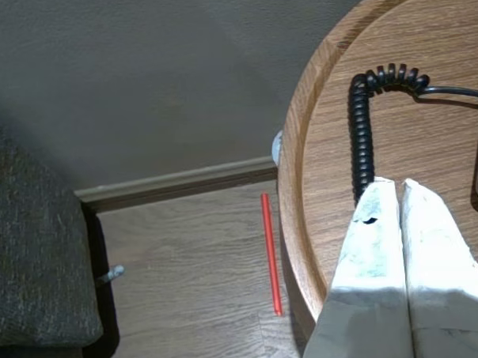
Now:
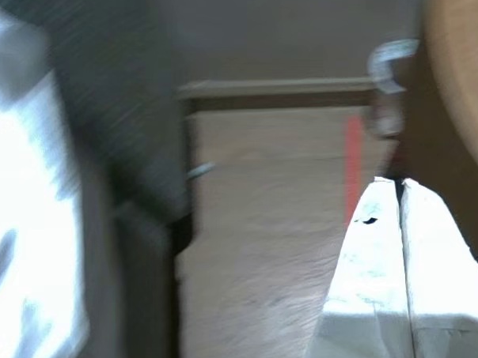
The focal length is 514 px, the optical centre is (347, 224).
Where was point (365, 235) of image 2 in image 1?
on the gripper
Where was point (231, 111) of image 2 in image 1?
[136, 204]
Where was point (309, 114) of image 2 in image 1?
[219, 194]
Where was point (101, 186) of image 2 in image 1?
out of view
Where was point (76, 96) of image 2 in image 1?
out of view
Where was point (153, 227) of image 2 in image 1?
out of view
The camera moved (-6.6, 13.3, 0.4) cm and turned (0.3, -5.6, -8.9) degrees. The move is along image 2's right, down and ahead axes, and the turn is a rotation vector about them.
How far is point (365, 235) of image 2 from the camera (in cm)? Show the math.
Same point in image 1: it moves with the camera, so can't triangulate
Depth ≈ 10.4 cm
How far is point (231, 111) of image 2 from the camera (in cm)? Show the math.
Same point in image 1: (136, 204)
Lens distortion: small
Without the rotation = (136, 204) rotated by (-0.3, 5.6, 8.9) degrees = (198, 180)
Shift in y = 180 - 111 = 69 px
Pixels from centre = 180 - 224 = -44 px
Depth = (focal length × move down - pixels from centre × move ahead) / shift = (514 × 13.3 - (-44) × 0.4) / 69 = (6836.2 - (-17.6)) / 69 = 6853.8 / 69 = 99.3 cm
